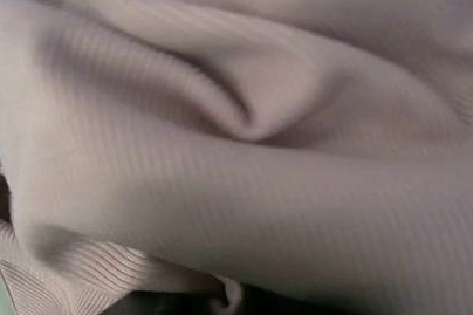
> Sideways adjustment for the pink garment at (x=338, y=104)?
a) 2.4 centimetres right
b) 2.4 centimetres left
a
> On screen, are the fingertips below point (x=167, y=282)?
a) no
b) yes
a
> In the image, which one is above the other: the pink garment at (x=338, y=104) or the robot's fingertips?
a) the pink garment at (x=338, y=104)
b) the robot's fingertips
a
